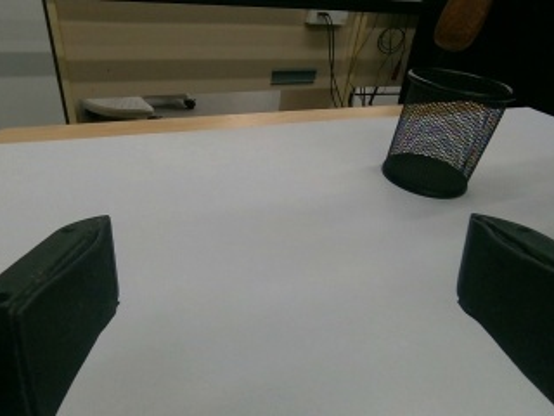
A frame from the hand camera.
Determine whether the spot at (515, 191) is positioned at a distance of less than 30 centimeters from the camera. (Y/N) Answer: N.
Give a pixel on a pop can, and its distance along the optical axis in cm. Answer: I can't tell, because I don't see any pop can.
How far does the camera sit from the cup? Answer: About 33.6 centimeters.
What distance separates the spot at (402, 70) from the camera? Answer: About 176.1 centimeters.
